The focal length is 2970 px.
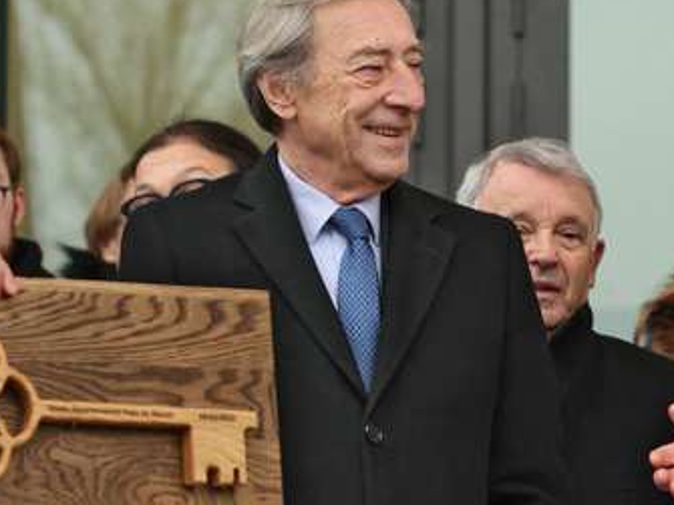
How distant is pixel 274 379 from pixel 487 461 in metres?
0.47

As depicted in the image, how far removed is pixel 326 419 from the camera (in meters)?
4.76

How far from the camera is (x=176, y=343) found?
4396 millimetres

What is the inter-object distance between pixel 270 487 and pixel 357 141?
2.50ft

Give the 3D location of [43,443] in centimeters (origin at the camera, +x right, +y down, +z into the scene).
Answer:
(-42, 27, 422)

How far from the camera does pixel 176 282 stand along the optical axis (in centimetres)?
490

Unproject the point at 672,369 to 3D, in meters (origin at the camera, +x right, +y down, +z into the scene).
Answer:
(0.66, 0.23, 5.85)

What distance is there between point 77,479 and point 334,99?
40.1 inches

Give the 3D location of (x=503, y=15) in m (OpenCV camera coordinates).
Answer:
(0.45, -0.64, 7.98)

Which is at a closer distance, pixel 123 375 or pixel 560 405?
pixel 123 375

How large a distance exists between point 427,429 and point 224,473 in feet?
1.80

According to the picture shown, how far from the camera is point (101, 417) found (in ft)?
14.0

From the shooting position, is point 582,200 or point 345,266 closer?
point 345,266

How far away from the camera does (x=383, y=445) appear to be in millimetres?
4763

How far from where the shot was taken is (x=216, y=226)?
494cm

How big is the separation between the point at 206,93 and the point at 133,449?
3832mm

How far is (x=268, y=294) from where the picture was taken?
4.64 meters

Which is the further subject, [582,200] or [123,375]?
[582,200]

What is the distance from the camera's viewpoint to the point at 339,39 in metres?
5.03

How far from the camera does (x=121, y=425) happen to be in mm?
4303

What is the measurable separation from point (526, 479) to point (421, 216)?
1.59 feet
